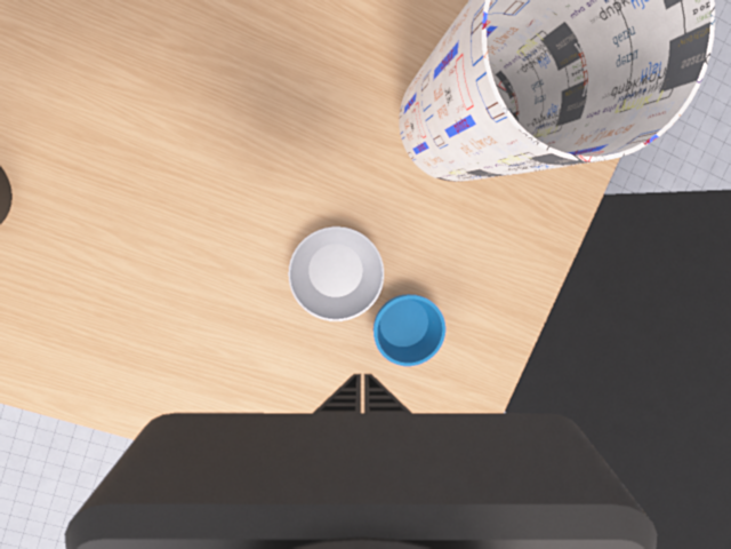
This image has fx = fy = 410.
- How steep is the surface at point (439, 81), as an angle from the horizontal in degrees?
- 90°
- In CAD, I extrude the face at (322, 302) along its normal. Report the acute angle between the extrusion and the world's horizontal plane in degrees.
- 41°
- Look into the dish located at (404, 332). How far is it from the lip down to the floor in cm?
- 3.1 cm
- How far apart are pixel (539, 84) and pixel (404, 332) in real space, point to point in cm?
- 28.2 cm
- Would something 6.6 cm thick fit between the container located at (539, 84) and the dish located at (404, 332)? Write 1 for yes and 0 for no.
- 1
